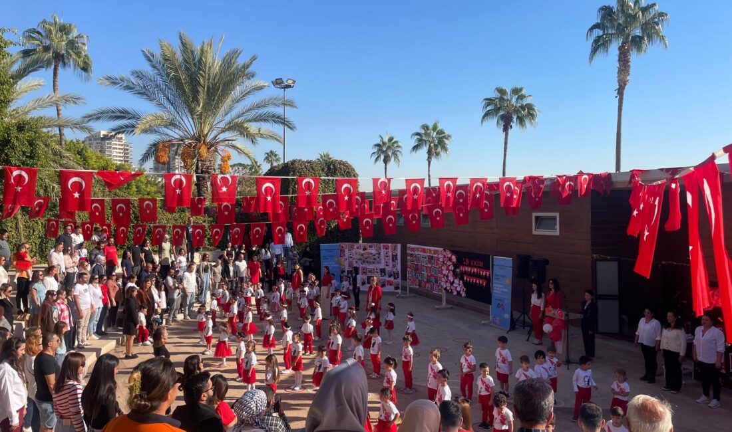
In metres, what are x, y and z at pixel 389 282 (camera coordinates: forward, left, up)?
(20.36, -1.00, -2.79)

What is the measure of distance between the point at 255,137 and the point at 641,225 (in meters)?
15.7

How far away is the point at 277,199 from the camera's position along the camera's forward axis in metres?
13.5

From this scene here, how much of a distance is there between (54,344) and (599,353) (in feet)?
39.4

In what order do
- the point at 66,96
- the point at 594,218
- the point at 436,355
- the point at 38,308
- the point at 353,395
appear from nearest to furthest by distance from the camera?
1. the point at 353,395
2. the point at 436,355
3. the point at 38,308
4. the point at 594,218
5. the point at 66,96

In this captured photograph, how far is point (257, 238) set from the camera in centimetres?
1691

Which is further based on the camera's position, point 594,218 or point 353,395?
point 594,218

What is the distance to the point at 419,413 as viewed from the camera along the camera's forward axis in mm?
4000

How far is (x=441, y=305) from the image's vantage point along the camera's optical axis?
60.2 feet

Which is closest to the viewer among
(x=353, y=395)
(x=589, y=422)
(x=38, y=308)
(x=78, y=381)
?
(x=353, y=395)

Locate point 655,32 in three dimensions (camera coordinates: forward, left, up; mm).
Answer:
(25500, -15309, 9720)

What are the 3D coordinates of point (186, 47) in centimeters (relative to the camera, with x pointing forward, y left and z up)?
(1758, 653, 614)

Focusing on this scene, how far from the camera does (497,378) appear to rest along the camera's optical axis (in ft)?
33.6

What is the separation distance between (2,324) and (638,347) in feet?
45.5

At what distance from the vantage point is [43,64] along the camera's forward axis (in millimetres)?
18250

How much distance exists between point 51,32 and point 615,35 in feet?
109

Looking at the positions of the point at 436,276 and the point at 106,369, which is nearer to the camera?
the point at 106,369

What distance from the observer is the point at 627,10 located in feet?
83.7

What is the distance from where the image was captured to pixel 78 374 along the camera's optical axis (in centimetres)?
502

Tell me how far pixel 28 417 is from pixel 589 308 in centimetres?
1134

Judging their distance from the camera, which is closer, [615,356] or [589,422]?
[589,422]

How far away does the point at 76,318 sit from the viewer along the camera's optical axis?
1150 centimetres

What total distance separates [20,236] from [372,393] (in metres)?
14.6
